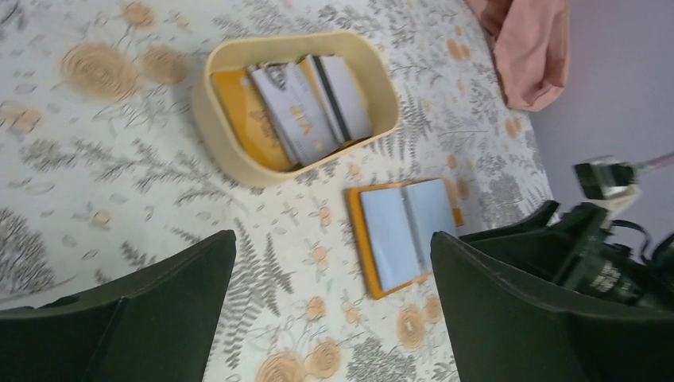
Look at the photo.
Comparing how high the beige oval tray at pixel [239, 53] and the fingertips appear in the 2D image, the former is higher.
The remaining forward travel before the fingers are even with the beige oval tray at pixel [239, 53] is 15.7 cm.
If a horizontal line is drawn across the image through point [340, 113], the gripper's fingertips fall below it.
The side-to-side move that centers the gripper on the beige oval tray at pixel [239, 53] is 7.0 cm to the left.
